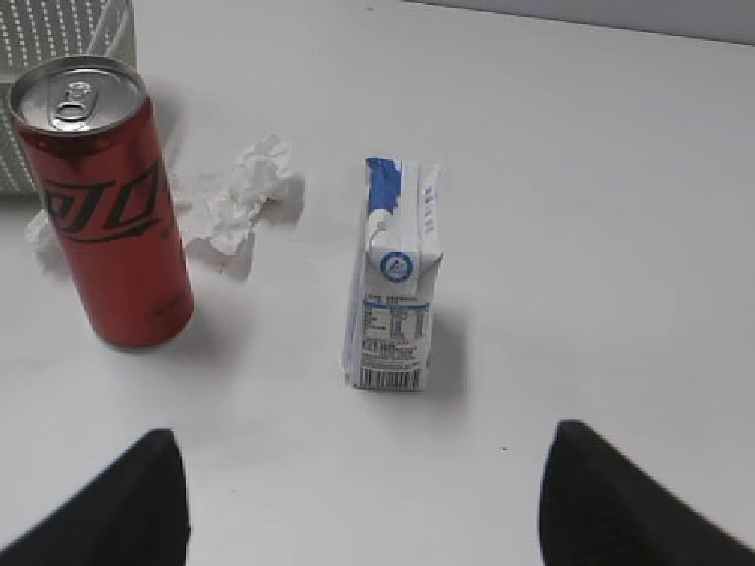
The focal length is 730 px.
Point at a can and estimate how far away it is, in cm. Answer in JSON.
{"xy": [81, 108], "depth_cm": 29.7}
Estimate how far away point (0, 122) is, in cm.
39.7
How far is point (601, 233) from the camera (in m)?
0.48
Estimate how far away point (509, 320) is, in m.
0.43
